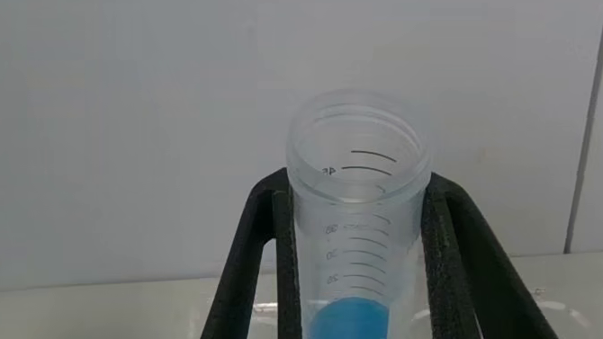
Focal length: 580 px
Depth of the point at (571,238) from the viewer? 340 millimeters
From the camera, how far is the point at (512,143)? 306 millimeters
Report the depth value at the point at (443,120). 300 millimeters
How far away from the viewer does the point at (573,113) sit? 296 millimeters
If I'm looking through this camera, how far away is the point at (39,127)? 311 millimeters
